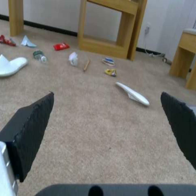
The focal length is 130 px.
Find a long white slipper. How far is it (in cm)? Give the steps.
Pixel: (132, 94)
Endpoints: (116, 85), (149, 104)
Apparent size = sqrt((149 - 116)^2 + (104 - 85)^2) = 38 px
Real size ≈ 25.8 cm
Depth = focal length * real size / apparent size = 130 * 25.8 / 38 = 88.3 cm
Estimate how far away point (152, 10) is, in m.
2.13
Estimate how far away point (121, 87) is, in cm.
88.2
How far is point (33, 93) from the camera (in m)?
0.65
